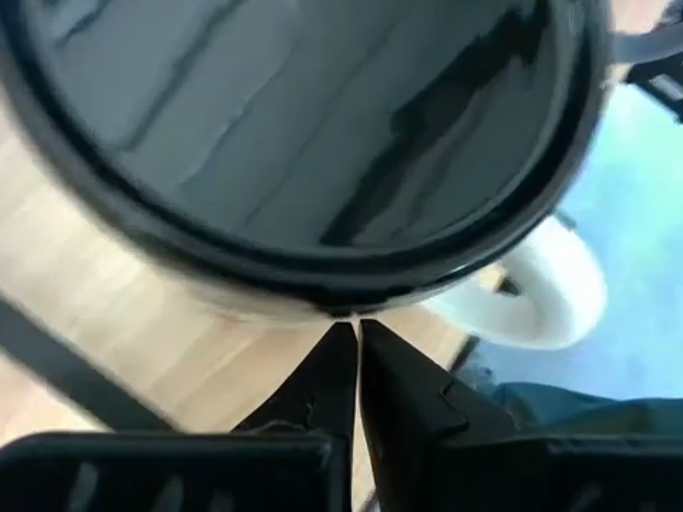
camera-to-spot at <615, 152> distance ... 1.33 metres
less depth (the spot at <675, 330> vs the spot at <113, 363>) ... the spot at <113, 363>
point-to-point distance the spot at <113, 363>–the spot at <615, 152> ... 1.47 metres
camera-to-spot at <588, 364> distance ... 1.20 metres
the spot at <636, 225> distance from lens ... 1.30 metres
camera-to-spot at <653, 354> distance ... 1.25 metres
